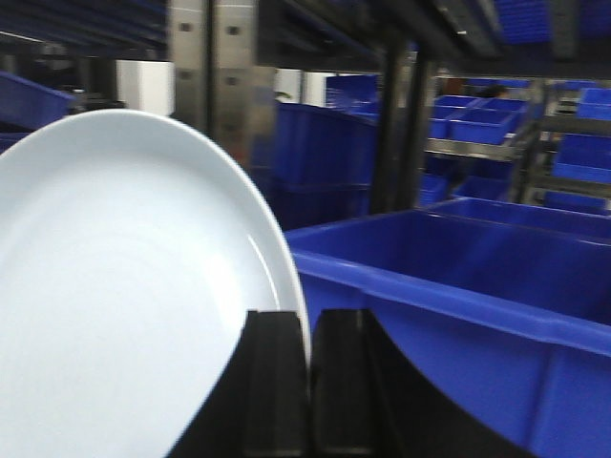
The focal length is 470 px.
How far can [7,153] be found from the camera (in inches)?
6.41

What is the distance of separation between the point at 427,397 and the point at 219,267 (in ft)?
0.306

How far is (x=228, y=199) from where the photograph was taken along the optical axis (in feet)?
0.505

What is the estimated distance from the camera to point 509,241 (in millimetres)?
698

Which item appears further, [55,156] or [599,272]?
[599,272]

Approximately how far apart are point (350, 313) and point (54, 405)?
115mm

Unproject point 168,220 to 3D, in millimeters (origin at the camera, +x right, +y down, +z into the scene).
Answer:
(-47, 3, 162)

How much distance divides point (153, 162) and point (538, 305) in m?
0.665

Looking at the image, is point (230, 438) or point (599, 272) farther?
point (599, 272)

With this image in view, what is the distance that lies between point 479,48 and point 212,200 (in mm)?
886

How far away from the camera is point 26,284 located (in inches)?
6.73

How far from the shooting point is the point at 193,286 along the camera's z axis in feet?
0.515

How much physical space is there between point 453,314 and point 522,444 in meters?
0.089

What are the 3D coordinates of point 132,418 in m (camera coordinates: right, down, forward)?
(-0.056, 0.067, 0.154)

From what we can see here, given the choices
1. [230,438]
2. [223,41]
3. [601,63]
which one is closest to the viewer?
[230,438]

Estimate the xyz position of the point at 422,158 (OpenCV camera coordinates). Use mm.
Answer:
(237, -110, 948)

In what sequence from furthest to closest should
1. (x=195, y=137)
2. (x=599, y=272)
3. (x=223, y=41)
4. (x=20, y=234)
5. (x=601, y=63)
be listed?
(x=601, y=63) → (x=599, y=272) → (x=223, y=41) → (x=20, y=234) → (x=195, y=137)

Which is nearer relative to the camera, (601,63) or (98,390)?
(98,390)

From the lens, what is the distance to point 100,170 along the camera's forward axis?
16.7cm

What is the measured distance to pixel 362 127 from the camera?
39.93 inches

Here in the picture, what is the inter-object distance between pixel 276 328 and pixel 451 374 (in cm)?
25.8

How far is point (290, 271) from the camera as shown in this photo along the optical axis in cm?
13.8

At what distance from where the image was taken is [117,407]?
0.156 m
